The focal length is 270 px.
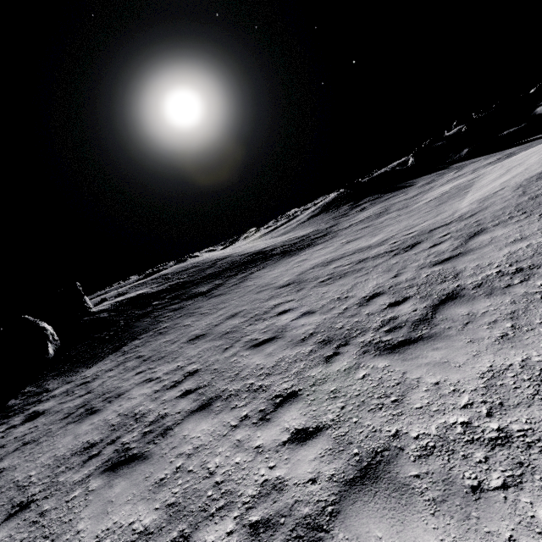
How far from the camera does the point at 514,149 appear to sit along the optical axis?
21.3 m

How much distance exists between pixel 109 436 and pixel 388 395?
667 centimetres

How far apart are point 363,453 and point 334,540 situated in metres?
0.95

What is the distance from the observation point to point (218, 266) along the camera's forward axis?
82.4ft

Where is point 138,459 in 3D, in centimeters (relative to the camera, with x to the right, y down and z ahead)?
(-258, 367, 527)

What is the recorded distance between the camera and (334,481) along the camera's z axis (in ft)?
10.2

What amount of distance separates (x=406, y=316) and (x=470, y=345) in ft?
5.62

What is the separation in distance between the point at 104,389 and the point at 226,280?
428 inches

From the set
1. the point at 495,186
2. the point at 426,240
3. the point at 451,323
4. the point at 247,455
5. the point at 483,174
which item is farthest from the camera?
the point at 483,174

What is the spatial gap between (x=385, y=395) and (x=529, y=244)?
17.5 feet

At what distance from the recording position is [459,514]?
234cm

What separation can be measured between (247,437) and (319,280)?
7.82 meters

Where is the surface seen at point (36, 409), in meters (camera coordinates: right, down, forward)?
(-9.68, 5.72, 11.20)

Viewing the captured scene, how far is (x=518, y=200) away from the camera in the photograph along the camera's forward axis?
29.8ft

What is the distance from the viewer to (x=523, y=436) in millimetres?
2674

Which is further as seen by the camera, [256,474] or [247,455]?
[247,455]

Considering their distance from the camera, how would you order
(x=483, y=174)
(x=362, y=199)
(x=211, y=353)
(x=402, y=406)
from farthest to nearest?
(x=362, y=199) → (x=483, y=174) → (x=211, y=353) → (x=402, y=406)

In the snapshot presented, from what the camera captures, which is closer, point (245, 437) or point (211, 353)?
point (245, 437)

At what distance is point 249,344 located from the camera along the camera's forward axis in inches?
329

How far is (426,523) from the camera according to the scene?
7.80 feet

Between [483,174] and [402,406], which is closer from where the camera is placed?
[402,406]

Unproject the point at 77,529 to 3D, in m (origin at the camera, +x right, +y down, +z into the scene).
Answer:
(-3.02, 4.04, 4.23)

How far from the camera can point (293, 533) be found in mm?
2793
